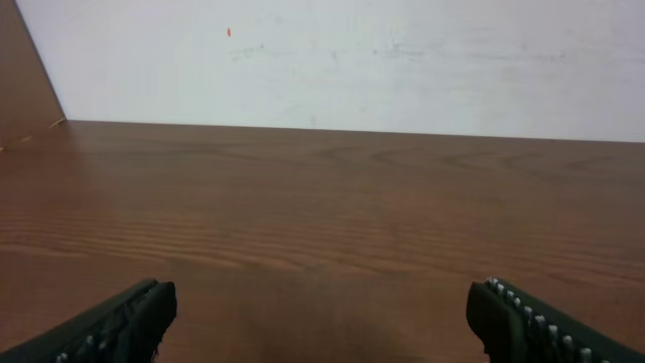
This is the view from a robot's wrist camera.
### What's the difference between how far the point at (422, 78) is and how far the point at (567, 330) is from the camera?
~49.8 cm

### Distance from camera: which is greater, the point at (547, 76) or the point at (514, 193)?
the point at (547, 76)

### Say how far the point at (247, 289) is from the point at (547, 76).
~58.4 cm

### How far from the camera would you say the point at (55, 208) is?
~40.2 cm

